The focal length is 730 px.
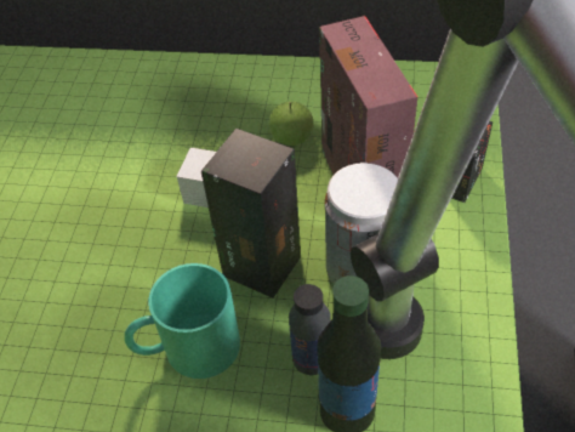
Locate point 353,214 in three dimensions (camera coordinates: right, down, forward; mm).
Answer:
(70, -2, 770)

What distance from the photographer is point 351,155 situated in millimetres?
892

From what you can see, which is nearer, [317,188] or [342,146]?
[342,146]

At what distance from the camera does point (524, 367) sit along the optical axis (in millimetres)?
1746

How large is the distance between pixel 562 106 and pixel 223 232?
49.1 cm

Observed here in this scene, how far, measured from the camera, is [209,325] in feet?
2.44

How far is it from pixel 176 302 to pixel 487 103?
46.8 cm

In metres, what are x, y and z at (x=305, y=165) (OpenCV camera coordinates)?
(0.025, -0.070, 1.023)

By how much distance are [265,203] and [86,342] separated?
287 millimetres

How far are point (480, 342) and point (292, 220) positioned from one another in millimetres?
257

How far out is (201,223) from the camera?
96.5cm

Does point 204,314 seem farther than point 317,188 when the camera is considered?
No

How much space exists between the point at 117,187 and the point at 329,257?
33.8 centimetres

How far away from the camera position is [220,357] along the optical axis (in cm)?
80.0

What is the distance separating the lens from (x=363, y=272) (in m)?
0.74

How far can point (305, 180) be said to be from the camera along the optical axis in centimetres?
100.6

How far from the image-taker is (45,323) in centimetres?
87.8

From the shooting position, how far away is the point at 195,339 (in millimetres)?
754

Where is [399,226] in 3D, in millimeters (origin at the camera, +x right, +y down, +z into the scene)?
(99, 9, 641)

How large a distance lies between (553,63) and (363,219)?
0.39 m
